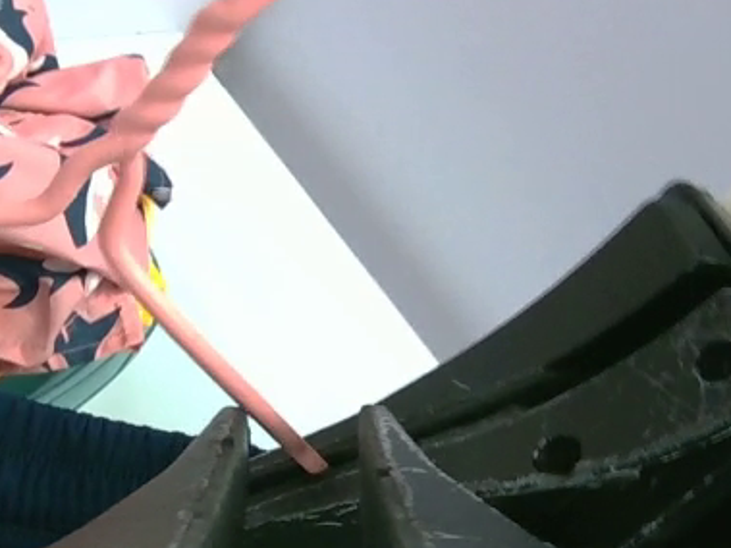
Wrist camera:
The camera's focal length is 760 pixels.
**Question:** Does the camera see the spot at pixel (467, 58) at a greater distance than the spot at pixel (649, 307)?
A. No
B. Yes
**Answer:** B

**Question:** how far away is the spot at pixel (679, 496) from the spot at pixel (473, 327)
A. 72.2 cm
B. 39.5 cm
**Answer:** A

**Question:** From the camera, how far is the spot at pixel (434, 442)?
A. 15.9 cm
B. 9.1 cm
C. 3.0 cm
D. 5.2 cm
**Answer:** A

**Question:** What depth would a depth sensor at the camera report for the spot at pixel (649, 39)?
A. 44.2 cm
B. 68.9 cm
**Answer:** B

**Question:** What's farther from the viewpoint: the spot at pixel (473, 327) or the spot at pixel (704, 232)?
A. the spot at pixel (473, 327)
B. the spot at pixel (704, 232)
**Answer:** A

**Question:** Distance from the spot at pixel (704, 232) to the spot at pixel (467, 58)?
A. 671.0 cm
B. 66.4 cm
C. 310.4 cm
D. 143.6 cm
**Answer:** B

